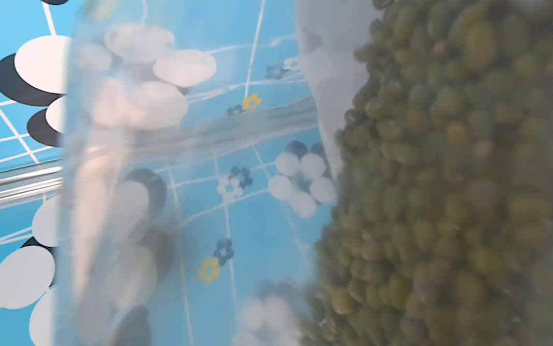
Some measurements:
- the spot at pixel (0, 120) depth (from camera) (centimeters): 45.0
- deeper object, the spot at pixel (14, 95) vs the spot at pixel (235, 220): spot at pixel (14, 95)
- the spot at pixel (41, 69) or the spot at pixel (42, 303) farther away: spot at pixel (42, 303)
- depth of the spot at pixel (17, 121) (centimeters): 46.1
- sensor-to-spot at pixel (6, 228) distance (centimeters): 50.0
